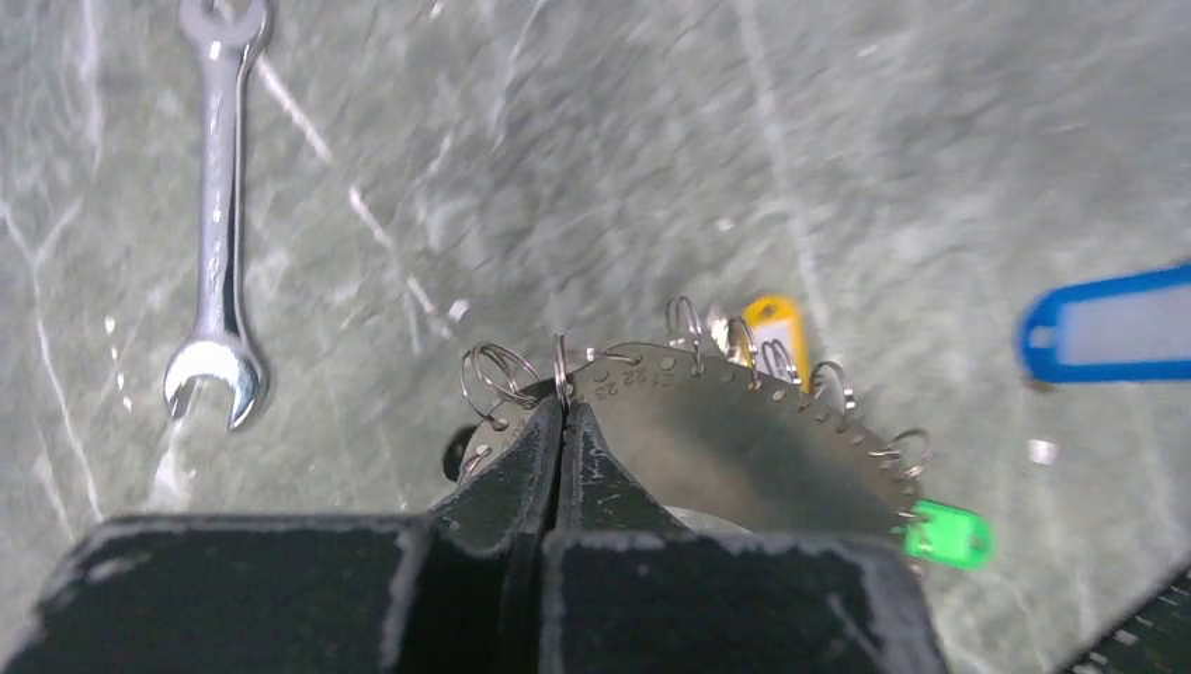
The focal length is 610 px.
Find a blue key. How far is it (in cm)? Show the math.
Location: (1110, 327)
Edges: (1102, 280), (1104, 383)
Apparent span = √((1104 - 1102)² + (383 - 280)²) = 103 px
Actual span ≈ 2.1 cm
Distance from the camera = focal length · actual span / apparent span = 610 · 2.1 / 103 = 12.4 cm
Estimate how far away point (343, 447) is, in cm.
22.6
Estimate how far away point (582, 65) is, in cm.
24.5
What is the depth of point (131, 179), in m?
0.228
